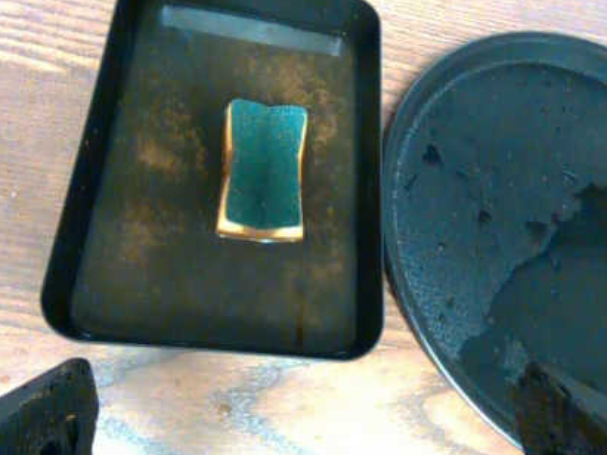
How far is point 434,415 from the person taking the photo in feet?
1.005

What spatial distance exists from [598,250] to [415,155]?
0.163 meters

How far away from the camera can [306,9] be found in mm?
368

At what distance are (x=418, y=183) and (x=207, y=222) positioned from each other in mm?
158

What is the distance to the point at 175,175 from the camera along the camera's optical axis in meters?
0.321

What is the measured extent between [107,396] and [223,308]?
3.19 inches

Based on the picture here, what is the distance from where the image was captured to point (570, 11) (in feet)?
1.534

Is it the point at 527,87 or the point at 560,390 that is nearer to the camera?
the point at 560,390

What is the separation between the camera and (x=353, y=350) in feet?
0.955

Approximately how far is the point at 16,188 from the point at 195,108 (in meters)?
0.126

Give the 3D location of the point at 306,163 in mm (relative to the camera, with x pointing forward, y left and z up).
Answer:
(344, -2, 46)

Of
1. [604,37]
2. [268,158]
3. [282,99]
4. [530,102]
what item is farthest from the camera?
[604,37]

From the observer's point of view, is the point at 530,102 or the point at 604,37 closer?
the point at 530,102

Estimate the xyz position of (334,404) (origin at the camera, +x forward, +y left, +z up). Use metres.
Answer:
(0.296, -0.019, -0.108)

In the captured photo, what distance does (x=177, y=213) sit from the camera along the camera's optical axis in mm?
312

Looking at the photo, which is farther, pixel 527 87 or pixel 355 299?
pixel 527 87

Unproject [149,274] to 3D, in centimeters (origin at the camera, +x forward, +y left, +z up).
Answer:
(29.6, 9.4, -2.8)

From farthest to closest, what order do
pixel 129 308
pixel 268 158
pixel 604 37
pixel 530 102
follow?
pixel 604 37 > pixel 530 102 > pixel 268 158 > pixel 129 308

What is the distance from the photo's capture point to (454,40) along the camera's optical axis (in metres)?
0.421

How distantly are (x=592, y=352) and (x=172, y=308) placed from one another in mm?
294

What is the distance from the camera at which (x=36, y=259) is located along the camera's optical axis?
0.289m

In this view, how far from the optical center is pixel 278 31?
378 millimetres

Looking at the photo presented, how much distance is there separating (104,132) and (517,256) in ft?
0.993
